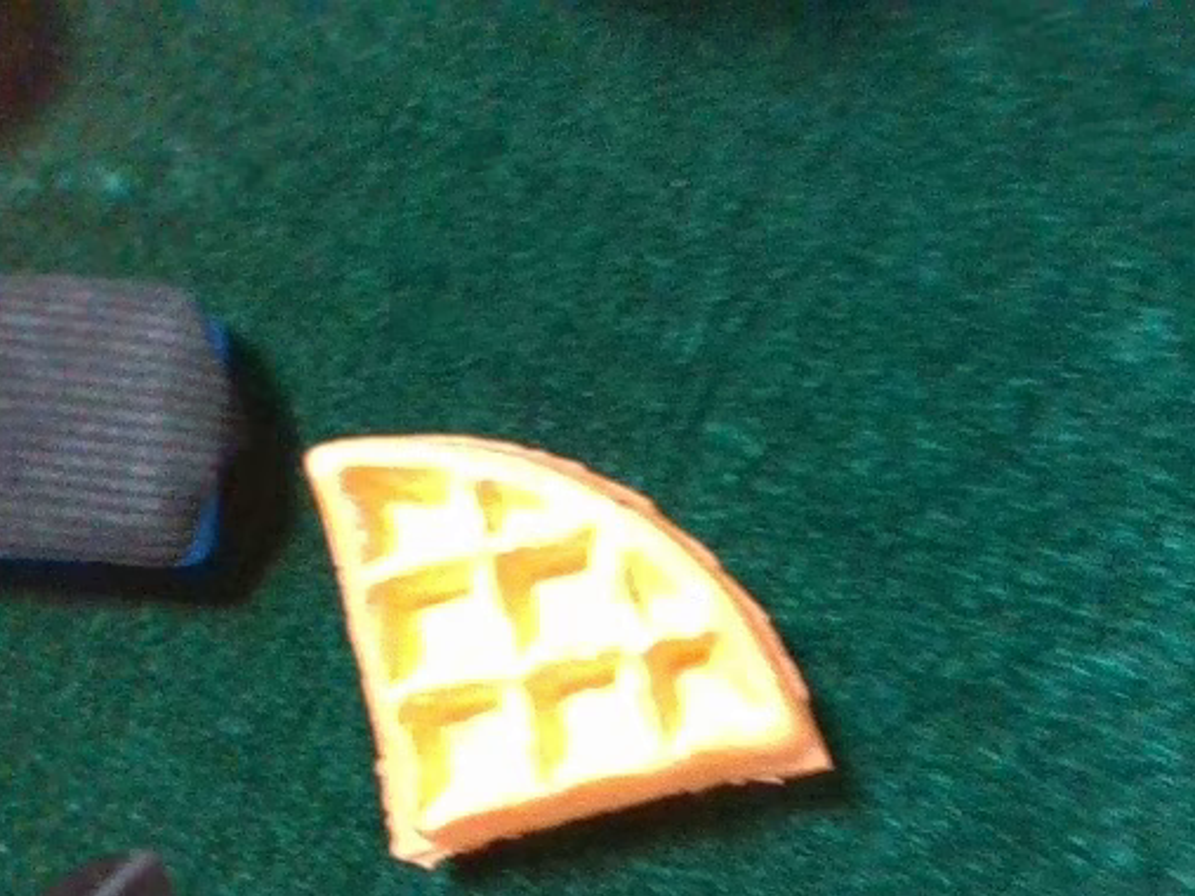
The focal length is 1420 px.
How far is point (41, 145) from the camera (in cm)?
30.9
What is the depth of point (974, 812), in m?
0.299
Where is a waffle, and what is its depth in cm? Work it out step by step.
Position in the image: (566, 666)
Edges: (359, 660), (723, 570)
Size in the image = √((723 - 359)² + (660 - 570)²) = 375 px
Actual size ≈ 7.1 cm
Depth = focal length · actual size / size in the image = 1420 · 7.1 / 375 = 26.9 cm
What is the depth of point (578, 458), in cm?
30.4
